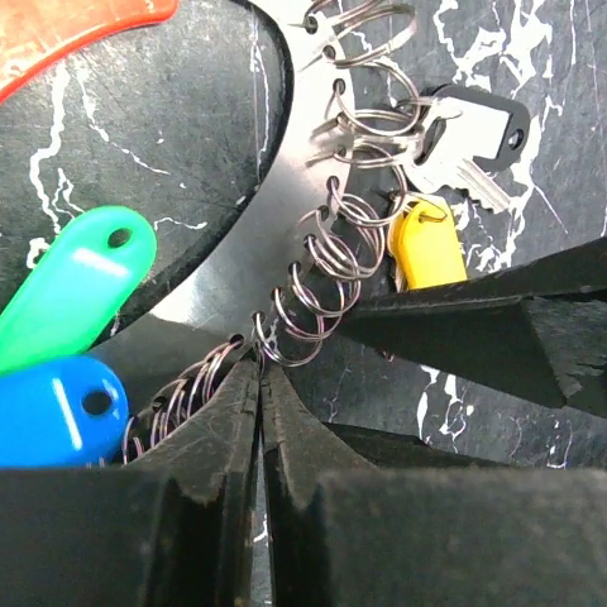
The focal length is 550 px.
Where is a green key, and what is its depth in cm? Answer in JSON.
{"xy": [92, 268], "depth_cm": 10.8}
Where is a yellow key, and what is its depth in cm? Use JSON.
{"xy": [428, 249], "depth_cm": 16.6}
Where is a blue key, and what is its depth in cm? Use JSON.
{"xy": [43, 417], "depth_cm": 10.6}
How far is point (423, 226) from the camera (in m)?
0.164
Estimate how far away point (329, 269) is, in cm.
15.0
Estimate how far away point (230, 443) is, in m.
0.089
